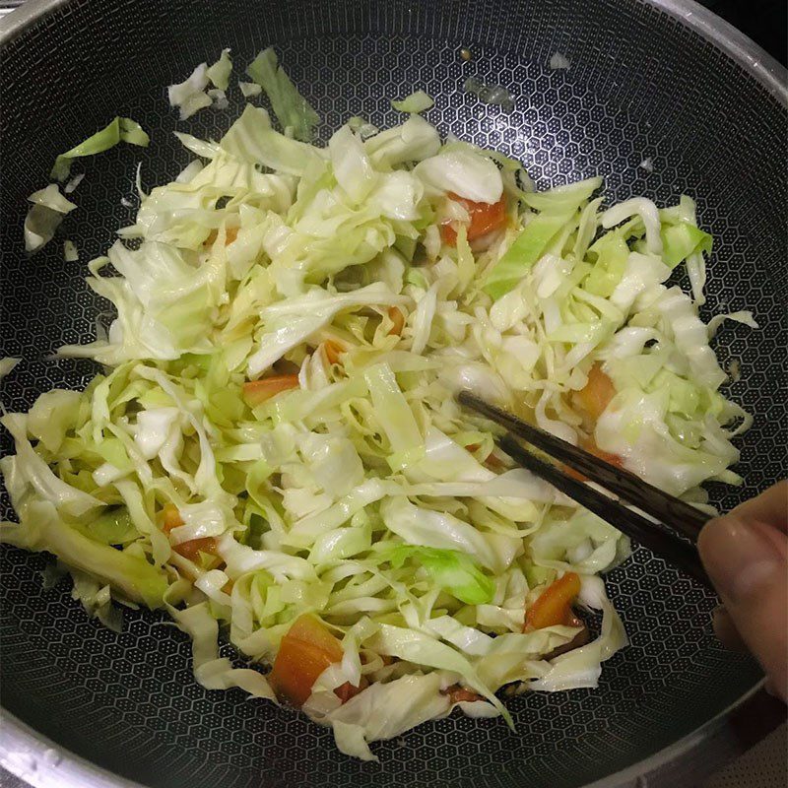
For the wooden chopsticks versus the tomato slice @ x=303, y=658, closer to the camera is the wooden chopsticks.
For pixel x=506, y=566 versus pixel x=586, y=99, closer to the camera is pixel x=506, y=566.
Pixel x=11, y=429 has a depth from the camera of 467 millimeters.
The tomato slice @ x=303, y=658 lies at a distance from the wooden chopsticks @ x=612, y=484 of about 151 millimeters.
Seen from the camera, pixel x=347, y=421 lies at a depth of 490 millimeters.
